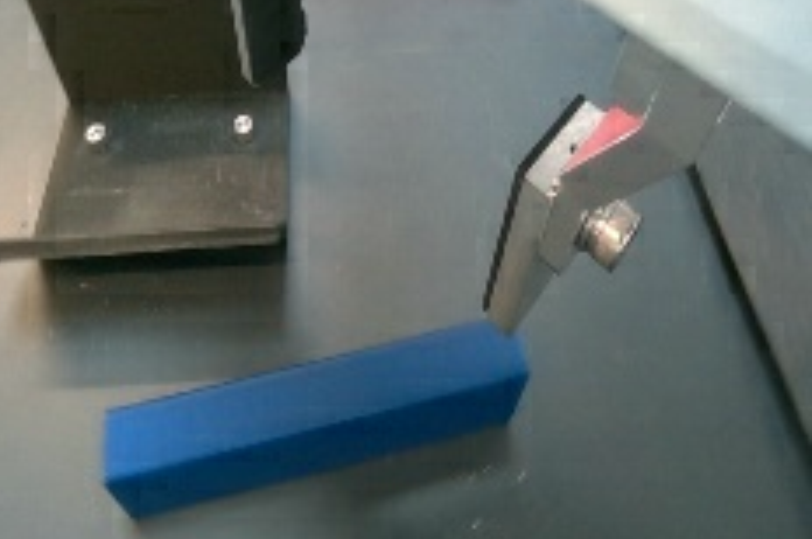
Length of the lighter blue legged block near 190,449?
Approx. 148 mm.
